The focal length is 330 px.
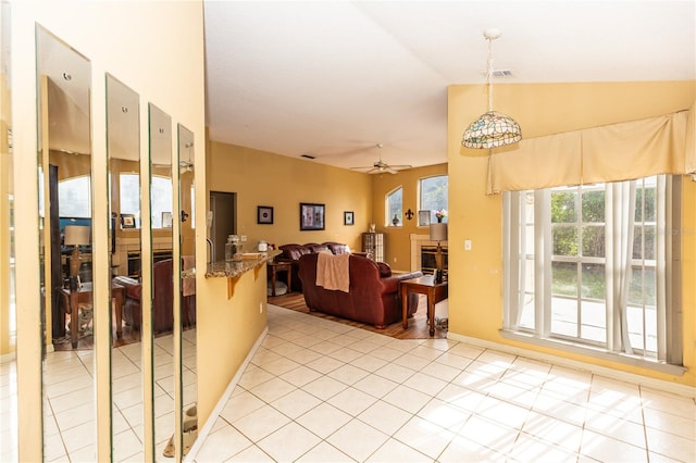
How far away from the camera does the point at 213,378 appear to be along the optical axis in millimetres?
2285

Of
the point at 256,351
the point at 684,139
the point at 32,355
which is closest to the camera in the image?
the point at 32,355

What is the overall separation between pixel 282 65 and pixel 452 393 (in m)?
3.30

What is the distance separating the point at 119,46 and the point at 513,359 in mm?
3826

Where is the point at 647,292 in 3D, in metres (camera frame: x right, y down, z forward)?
(2.50, 0.51, 2.75)

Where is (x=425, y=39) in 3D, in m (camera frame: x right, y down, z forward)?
(0.63, -1.56, 2.69)

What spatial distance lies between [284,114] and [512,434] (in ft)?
14.2

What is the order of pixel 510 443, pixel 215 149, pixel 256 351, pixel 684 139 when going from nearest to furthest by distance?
1. pixel 510 443
2. pixel 684 139
3. pixel 256 351
4. pixel 215 149

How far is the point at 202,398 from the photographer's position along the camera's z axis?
81.5 inches

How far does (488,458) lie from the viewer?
1.92 m

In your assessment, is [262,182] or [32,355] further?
[262,182]

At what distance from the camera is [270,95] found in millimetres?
3928

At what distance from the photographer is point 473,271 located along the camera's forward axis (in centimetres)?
369

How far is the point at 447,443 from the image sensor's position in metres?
2.04

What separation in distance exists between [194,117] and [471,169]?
113 inches

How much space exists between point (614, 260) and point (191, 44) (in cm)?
369

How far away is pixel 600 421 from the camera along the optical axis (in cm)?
226

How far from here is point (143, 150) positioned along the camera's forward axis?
1425mm

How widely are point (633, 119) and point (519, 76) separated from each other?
1.01 m

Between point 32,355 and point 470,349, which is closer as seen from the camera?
point 32,355

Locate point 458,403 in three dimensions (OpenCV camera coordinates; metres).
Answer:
(0.83, 1.30, 2.48)

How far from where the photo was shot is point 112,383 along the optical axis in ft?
3.88

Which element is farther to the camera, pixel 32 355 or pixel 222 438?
pixel 222 438
